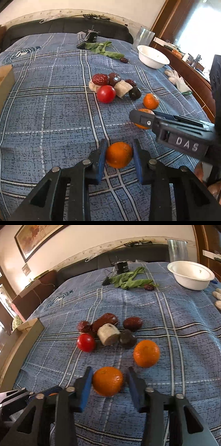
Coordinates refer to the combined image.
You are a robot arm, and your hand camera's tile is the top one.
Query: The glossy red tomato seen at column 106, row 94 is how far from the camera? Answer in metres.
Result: It's 0.157 m away.
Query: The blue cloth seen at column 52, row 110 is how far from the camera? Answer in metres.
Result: It's 0.128 m away.
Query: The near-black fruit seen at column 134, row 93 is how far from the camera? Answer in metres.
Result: It's 0.195 m away.
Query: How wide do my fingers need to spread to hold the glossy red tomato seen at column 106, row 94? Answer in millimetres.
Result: About 30 mm.
